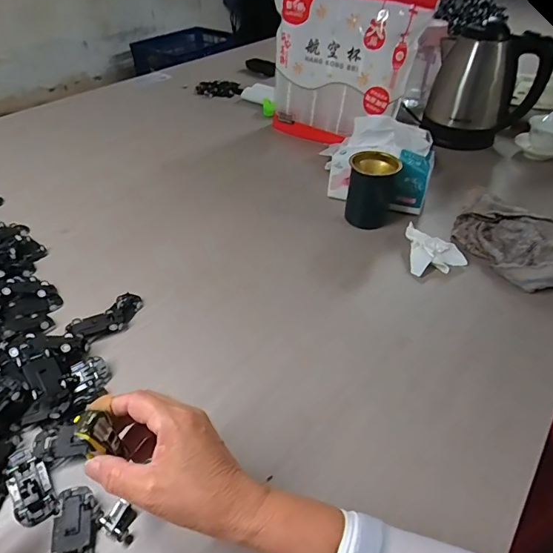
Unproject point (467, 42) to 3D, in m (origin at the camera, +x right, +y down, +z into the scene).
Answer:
(0.371, -0.454, 0.811)

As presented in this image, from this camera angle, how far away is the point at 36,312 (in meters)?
0.519

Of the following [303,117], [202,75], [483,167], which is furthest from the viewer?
[202,75]

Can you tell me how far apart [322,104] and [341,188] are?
27.3cm

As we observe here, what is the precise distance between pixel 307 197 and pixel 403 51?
0.316 metres

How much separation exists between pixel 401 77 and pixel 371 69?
60mm

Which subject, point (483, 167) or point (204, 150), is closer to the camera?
point (483, 167)

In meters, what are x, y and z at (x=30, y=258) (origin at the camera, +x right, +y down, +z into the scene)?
(-0.355, -0.026, 0.604)

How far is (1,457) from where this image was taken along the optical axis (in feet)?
1.249

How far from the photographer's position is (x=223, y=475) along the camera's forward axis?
29.0 cm

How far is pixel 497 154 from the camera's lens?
0.857 metres

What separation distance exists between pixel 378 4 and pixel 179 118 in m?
0.525

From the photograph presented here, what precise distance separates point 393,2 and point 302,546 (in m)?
0.812

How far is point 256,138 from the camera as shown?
93.1 cm

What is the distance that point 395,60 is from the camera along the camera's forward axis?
75.0 cm

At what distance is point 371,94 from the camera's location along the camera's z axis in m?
0.790

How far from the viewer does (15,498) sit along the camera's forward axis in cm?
35.7

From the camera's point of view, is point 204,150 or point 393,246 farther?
point 204,150

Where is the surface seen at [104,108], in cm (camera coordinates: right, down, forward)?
(-43.8, -42.9, 107.2)

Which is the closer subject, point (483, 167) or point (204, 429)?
point (204, 429)

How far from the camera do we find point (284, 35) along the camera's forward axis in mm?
839

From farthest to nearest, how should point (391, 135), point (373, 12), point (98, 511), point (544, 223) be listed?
point (373, 12)
point (391, 135)
point (544, 223)
point (98, 511)

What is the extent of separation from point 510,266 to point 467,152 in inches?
14.72
